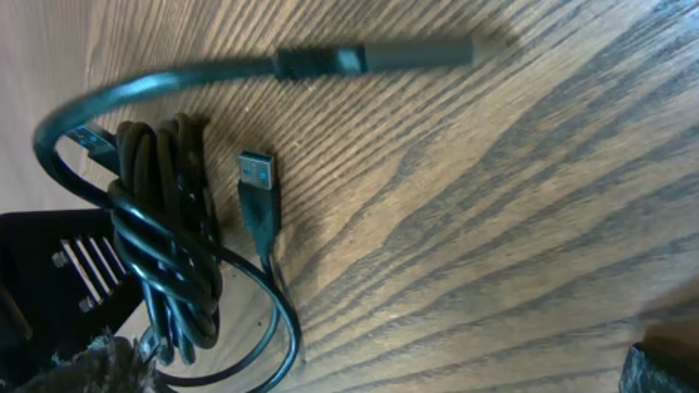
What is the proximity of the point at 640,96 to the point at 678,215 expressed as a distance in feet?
0.073

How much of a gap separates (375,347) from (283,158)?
0.252 feet

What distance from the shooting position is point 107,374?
0.086 metres

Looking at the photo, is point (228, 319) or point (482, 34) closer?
point (482, 34)

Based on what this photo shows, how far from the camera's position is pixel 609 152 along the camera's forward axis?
0.086 meters

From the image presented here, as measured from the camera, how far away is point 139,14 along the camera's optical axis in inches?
8.91

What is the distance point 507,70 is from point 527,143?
0.051 feet

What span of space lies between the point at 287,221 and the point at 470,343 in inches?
3.46

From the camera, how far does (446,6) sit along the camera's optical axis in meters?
0.101

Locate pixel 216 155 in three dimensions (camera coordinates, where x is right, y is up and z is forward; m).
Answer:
(-0.059, 0.018, 0.221)

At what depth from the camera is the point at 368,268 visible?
0.531ft

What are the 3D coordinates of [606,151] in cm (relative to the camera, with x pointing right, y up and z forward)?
(4.8, 0.8, 8.6)

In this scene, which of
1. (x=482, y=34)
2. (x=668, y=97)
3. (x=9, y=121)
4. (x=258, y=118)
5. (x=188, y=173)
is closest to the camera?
(x=668, y=97)

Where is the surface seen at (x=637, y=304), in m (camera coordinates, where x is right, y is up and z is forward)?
(0.058, -0.022, 0.093)

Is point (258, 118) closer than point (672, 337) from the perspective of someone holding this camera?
No

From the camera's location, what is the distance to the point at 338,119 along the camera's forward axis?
144 mm

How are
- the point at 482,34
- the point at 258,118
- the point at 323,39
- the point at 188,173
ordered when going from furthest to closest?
the point at 188,173 → the point at 258,118 → the point at 323,39 → the point at 482,34

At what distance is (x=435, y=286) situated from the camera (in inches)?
5.48

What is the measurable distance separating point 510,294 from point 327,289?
87mm

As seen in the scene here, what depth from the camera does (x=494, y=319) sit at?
0.125m

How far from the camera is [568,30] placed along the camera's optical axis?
0.273 feet

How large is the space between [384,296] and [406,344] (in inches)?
0.71

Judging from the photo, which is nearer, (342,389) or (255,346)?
(342,389)
